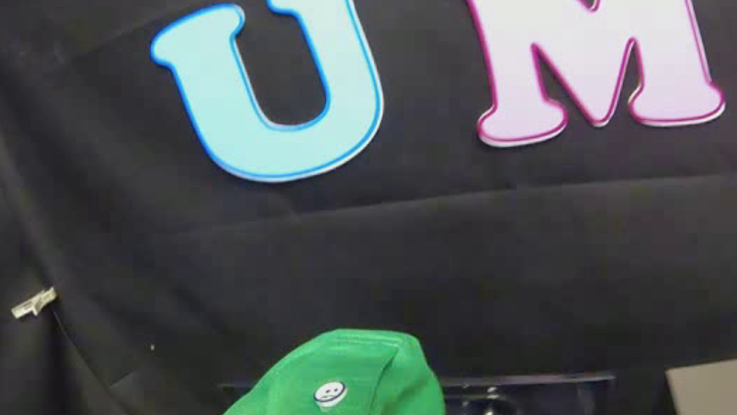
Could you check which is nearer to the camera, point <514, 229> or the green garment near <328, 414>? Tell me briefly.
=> Should be the green garment near <328, 414>.
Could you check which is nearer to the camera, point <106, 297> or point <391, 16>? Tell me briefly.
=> Should be point <391, 16>.
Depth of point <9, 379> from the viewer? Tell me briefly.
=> Looks like 66.5 centimeters.
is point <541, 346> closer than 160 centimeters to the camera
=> yes
